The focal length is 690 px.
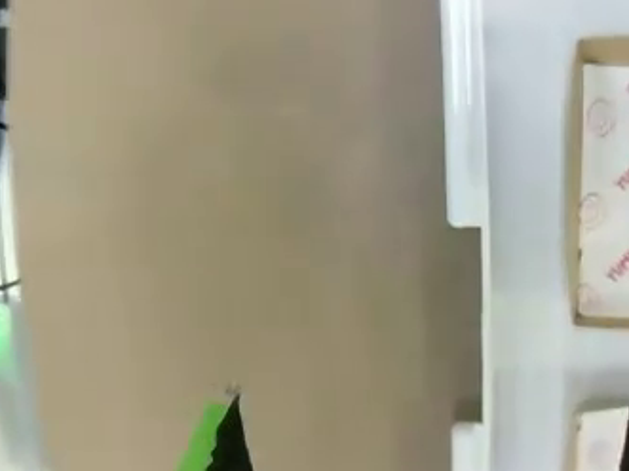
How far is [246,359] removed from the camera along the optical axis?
1.198ft

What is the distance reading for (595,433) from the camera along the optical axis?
308 mm

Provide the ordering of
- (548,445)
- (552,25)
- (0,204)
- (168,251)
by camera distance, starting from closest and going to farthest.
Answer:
(552,25) < (548,445) < (168,251) < (0,204)

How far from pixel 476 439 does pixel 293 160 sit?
0.165 metres

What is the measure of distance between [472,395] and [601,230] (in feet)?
0.353

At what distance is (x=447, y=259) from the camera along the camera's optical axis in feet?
1.095

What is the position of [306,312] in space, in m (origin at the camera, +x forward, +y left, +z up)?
(0.354, 0.004, -0.039)

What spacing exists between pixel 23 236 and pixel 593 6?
0.332 meters

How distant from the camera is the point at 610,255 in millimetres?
307

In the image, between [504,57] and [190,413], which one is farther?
[190,413]

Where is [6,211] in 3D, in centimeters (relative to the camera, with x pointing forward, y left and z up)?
(55.3, 26.5, 1.9)

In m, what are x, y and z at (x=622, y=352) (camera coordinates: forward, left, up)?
(0.311, -0.149, -0.058)

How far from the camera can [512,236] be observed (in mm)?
315

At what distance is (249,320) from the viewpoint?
1.184 feet

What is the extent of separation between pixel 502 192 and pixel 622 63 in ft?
0.276

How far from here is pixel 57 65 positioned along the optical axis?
36.2 cm

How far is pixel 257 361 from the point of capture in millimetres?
364

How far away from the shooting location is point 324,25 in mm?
328

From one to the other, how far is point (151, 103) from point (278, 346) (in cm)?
14.4

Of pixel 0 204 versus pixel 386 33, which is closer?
pixel 386 33

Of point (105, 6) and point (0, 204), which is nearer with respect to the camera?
point (105, 6)

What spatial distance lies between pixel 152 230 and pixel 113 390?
10.0 centimetres

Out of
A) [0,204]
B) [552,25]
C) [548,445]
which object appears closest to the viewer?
[552,25]
